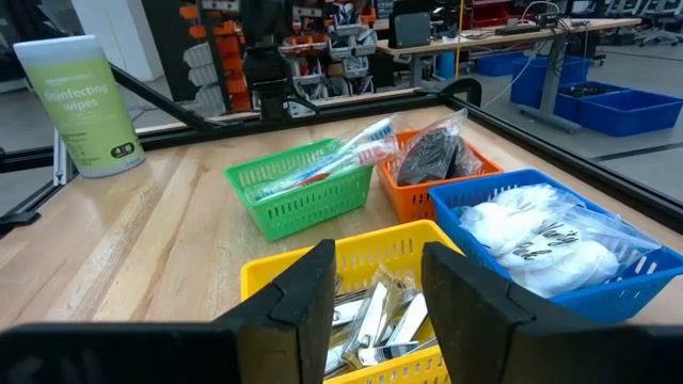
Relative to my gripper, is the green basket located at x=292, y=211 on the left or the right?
left
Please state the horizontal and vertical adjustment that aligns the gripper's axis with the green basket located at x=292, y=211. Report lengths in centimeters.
left 6.5 cm; down 9.7 cm
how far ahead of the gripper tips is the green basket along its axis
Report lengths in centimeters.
approx. 25.7 cm
